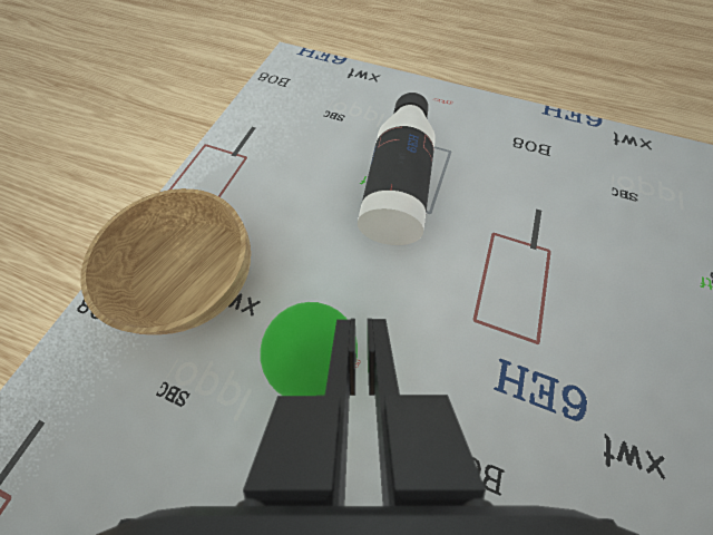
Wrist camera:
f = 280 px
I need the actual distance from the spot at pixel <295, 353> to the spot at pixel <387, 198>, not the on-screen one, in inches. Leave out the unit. 4.4
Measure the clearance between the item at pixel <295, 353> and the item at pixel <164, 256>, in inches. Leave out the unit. 1.3
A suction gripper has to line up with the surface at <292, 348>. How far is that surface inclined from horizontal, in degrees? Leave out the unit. 11
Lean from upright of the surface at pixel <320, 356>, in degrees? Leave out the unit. 67
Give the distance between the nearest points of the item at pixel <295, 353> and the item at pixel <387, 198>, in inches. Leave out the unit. 2.6
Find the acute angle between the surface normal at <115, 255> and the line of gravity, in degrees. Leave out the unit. 74
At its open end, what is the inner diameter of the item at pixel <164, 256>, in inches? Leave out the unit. 3.8
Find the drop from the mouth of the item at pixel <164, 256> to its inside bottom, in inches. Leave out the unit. 1.1
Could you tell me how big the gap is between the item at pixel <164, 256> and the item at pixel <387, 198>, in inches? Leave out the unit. 3.0
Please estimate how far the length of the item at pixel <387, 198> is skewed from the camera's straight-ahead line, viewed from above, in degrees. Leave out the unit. 12
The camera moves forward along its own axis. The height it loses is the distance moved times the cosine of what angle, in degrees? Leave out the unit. 23
